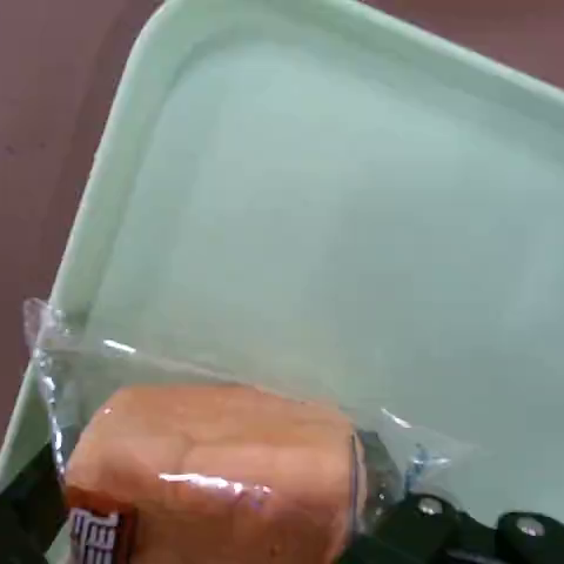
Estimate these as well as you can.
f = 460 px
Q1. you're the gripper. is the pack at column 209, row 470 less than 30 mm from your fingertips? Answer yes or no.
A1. No

